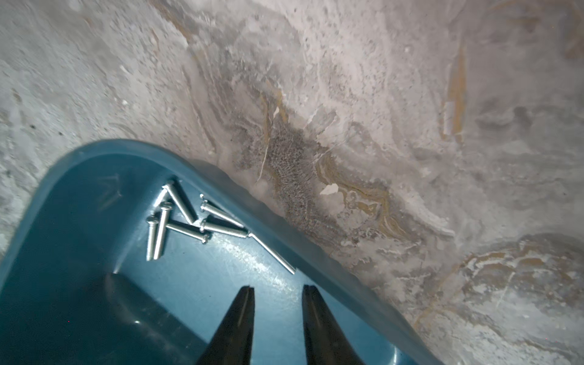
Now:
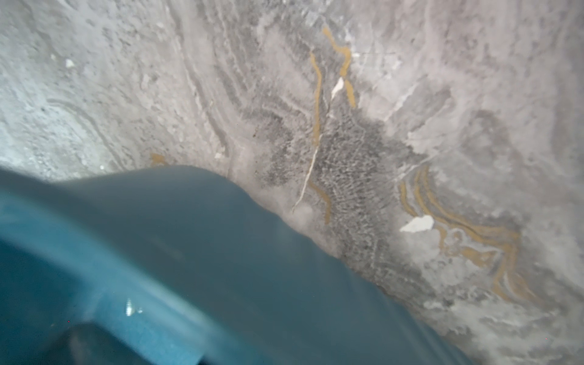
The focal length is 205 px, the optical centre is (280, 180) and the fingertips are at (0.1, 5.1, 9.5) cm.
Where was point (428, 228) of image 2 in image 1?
[335, 191]
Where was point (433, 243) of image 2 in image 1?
[340, 201]
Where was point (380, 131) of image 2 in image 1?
[301, 135]
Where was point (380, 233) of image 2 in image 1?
[308, 196]
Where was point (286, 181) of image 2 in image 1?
[251, 166]
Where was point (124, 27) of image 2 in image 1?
[158, 83]
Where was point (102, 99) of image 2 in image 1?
[142, 122]
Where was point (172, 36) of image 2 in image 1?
[185, 87]
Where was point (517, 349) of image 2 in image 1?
[402, 271]
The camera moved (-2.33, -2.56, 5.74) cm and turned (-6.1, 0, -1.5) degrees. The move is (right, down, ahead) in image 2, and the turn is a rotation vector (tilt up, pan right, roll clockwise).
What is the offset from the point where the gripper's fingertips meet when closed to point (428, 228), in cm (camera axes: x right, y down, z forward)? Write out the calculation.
Same point in image 1: (335, 191)
Lens distortion: small
Without the rotation = (335, 191) rotated by (6.1, 0, 1.5) degrees = (335, 171)
Disparity in x = 335 - 428 = -93 px
Pixels from centre = 335 - 280 = 55 px
Depth = (focal length * move right - pixels from centre * move ahead) / disparity = (205 * (-2.33) - 55 * 5.74) / (-93) = (-477.65 - 315.7) / (-93) = -793.35 / (-93) = 8.5 cm
Right of the camera = (x - centre x) * depth / focal length = (428 - 280) * 8.5 / 205 = 6.1 cm
Down from the camera = (y - centre y) * depth / focal length = (228 - 180) * 8.5 / 205 = 2.0 cm
Offset = (right, down, depth) - fingertips = (6.1, 2.0, 8.5) - (0.1, 5.1, 9.5) = (6.0, -3.1, -1.0) cm
If I closed now, would that point be between the fingertips? no
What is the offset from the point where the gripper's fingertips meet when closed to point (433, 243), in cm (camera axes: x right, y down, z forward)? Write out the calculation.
Same point in image 1: (340, 201)
Lens distortion: small
Without the rotation = (340, 201) rotated by (6.1, 0, 1.5) degrees = (339, 181)
Disparity in x = 339 - 433 = -94 px
Pixels from centre = 339 - 280 = 59 px
Depth = (focal length * move right - pixels from centre * move ahead) / disparity = (205 * (-2.33) - 59 * 5.74) / (-94) = (-477.65 - 338.66) / (-94) = -816.31 / (-94) = 8.7 cm
Right of the camera ~ 6.5 cm
Down from the camera ~ 2.5 cm
Offset = (right, down, depth) - fingertips = (6.5, 2.5, 8.7) - (0.1, 5.1, 9.5) = (6.4, -2.6, -0.8) cm
If I closed now, would that point be between the fingertips? no
